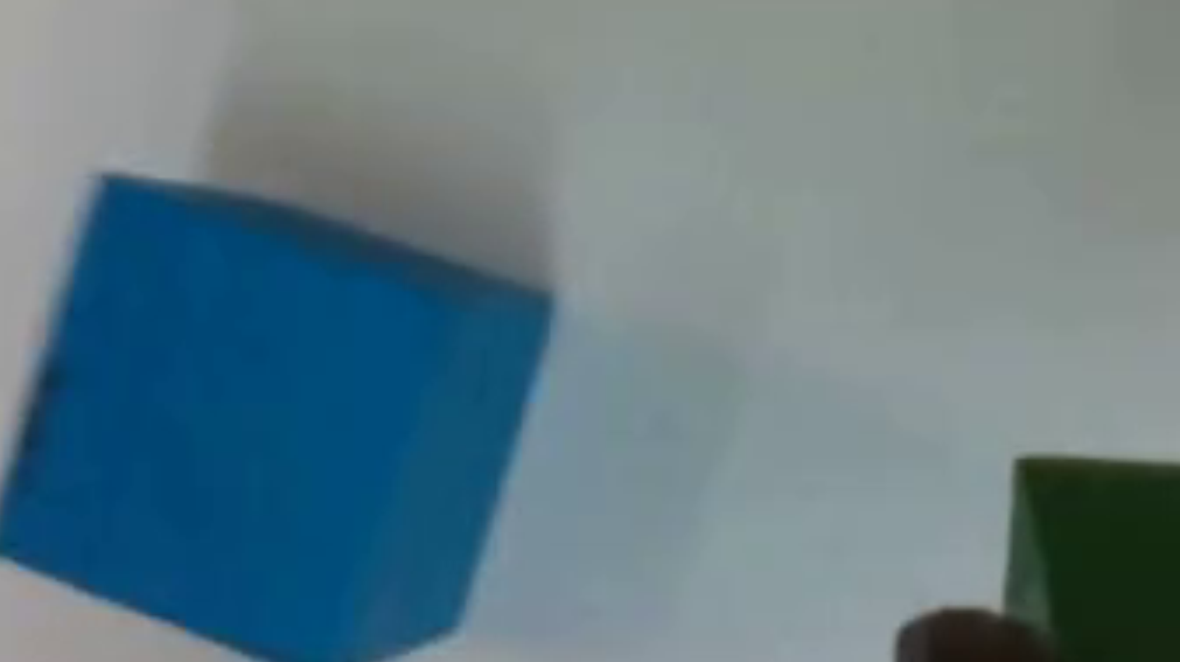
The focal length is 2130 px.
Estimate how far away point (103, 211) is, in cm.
26.2
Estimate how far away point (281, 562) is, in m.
0.254
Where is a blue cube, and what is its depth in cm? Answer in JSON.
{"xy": [281, 394], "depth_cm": 25.5}
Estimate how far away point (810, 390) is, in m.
0.290
